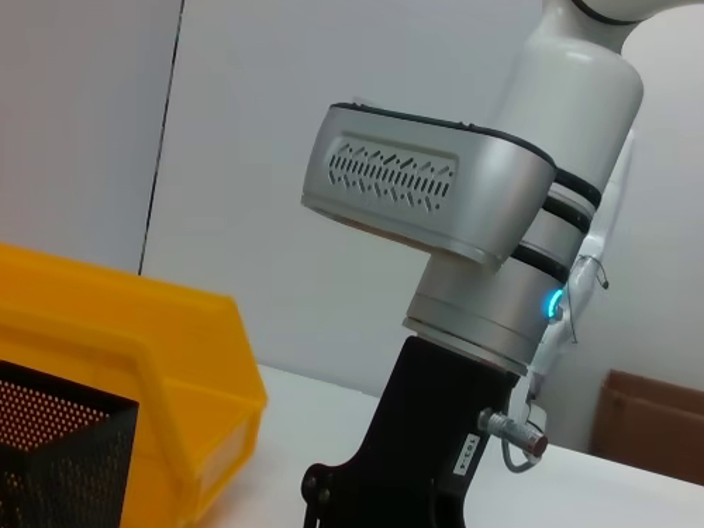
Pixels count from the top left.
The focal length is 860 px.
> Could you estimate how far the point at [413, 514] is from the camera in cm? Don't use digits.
thirty-six centimetres
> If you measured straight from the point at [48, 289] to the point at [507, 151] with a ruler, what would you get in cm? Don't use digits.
thirty-five centimetres
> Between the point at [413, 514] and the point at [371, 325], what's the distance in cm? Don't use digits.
forty-eight centimetres
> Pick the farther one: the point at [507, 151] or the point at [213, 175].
the point at [213, 175]
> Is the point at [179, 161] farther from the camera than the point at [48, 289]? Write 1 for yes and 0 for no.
1
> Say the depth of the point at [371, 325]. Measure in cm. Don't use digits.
eighty-three centimetres
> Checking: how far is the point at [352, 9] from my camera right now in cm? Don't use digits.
eighty-one centimetres
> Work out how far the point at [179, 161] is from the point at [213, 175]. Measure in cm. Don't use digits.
four centimetres
